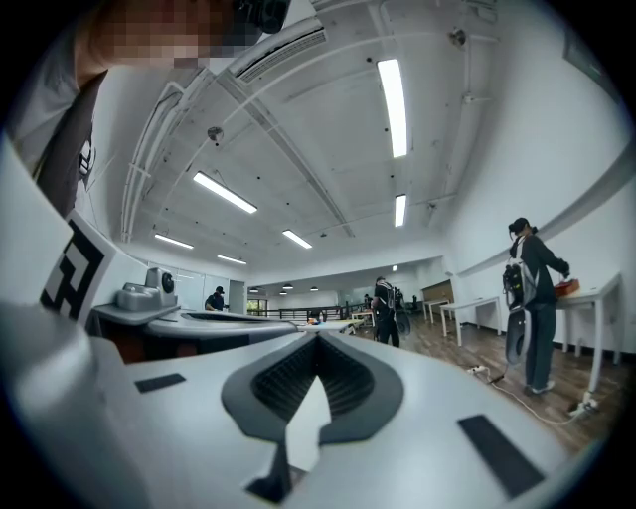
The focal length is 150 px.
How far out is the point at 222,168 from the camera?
7.599 feet

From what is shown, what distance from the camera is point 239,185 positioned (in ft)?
9.145

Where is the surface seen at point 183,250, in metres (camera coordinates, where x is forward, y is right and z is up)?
(4.282, -4.883, 0.331)

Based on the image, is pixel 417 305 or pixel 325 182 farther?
pixel 417 305

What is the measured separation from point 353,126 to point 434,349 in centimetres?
388.1

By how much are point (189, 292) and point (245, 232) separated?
2.979m

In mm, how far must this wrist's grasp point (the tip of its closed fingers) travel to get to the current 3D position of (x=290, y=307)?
5912

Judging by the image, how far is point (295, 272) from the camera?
5.397 m

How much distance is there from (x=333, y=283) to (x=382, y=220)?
9.382 ft

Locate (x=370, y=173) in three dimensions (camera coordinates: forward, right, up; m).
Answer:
(2.561, 0.957, 1.636)

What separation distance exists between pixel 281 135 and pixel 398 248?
159.72 inches

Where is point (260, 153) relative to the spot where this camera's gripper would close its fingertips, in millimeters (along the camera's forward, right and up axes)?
(2063, -1006, 1865)

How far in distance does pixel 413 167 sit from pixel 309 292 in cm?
492.3

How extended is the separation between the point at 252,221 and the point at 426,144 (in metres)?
4.353

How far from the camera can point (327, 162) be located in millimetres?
2364

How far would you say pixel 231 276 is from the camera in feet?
18.805

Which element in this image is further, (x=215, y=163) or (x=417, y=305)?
(x=417, y=305)

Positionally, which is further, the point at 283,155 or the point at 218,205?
the point at 218,205

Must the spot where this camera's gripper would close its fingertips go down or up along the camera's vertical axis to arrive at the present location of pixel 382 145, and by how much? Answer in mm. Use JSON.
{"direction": "up", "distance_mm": 1873}

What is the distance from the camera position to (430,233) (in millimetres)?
3831

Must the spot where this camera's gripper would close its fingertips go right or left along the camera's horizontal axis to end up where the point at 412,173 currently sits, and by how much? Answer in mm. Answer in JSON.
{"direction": "right", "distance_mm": 1785}

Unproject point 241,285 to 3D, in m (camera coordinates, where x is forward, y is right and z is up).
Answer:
(5.717, -3.196, -1.091)

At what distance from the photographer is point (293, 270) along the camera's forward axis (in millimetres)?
5440

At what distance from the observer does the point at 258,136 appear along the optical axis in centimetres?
187.0

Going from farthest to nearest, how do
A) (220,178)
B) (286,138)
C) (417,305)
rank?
(417,305) → (220,178) → (286,138)

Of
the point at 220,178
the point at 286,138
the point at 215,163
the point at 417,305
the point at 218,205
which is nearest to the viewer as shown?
the point at 286,138

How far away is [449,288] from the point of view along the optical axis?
146.70 inches
